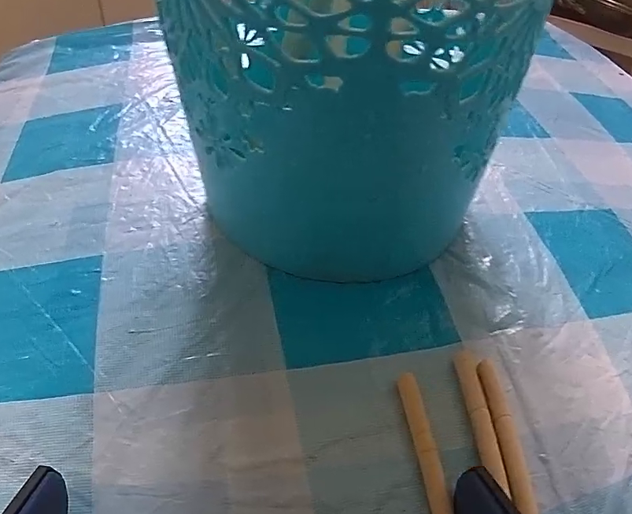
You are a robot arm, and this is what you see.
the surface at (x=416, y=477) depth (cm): 11.3
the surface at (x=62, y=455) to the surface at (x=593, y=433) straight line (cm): 15.4
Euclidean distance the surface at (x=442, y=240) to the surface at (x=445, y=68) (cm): 7.1
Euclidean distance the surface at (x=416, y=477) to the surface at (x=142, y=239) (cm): 12.0
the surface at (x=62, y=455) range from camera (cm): 10.8
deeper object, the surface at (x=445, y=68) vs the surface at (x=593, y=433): surface at (x=593, y=433)
